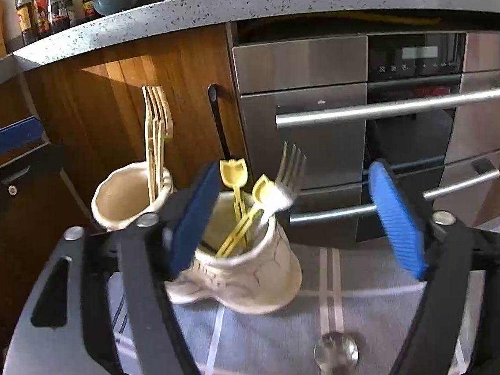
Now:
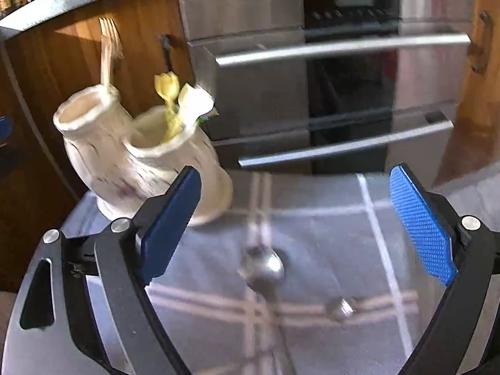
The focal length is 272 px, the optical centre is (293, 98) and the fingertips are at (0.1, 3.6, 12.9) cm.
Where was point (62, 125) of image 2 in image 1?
[104, 220]
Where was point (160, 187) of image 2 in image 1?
[233, 290]
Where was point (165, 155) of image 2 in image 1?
[240, 264]
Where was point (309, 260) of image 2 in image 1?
[382, 342]
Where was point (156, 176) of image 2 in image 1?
[227, 280]
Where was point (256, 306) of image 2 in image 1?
out of view
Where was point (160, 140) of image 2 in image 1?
[228, 236]
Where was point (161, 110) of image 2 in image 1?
[227, 198]
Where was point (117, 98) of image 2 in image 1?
[170, 187]
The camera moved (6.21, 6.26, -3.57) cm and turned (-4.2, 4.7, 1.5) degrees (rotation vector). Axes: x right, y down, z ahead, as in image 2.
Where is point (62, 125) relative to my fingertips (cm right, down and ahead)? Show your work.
Same point in image 1: (104, 220)
Lens distortion: too large to triangulate
Estimated depth ≈ 19.0 cm
Right of the camera ≈ -22.2 cm
Down from the camera ≈ 2.7 cm
From the fingertips = (right, down, depth) − fingertips = (-22.2, 2.7, 19.0) − (0.1, 3.6, 12.9) = (-22.3, -0.9, 6.1) cm
Between the fingers? no
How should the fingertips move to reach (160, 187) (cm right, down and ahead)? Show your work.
Same point in image 1: (233, 290)
Lens distortion: too large to triangulate
Estimated depth ≈ 22.1 cm
Right of the camera ≈ -12.3 cm
Down from the camera ≈ 8.3 cm
From the fingertips = (right, down, depth) − fingertips = (-12.3, 8.3, 22.1) − (0.1, 3.6, 12.9) = (-12.4, 4.7, 9.2) cm
Between the fingers? no
